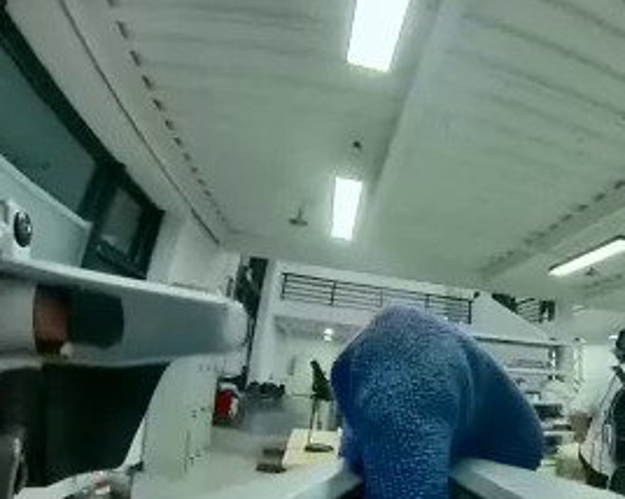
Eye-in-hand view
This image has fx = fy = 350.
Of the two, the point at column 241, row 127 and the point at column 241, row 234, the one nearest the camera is the point at column 241, row 127.
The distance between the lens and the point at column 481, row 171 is 2.4m.
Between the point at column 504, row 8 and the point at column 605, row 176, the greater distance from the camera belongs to the point at column 605, row 176.
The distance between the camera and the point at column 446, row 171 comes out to 2.5m.
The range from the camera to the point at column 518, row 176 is 2.3m.
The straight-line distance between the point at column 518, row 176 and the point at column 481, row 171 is 0.3m.
